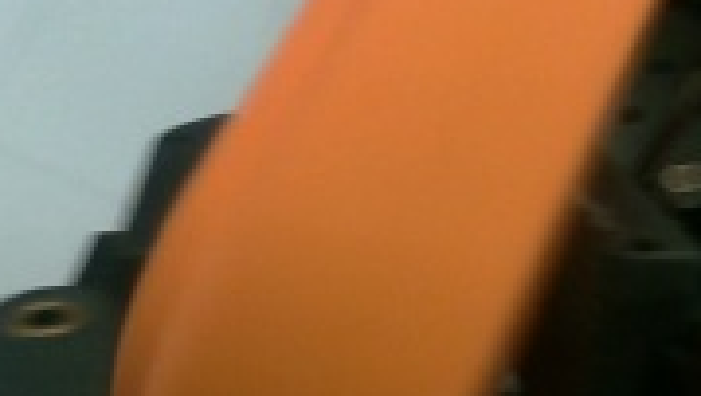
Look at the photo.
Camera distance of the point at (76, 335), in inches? 3.2 in
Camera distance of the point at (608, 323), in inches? 3.4 in
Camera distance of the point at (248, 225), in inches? 2.6 in
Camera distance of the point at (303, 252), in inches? 2.6 in
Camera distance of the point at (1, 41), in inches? 12.5 in
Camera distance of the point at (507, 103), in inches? 2.8 in
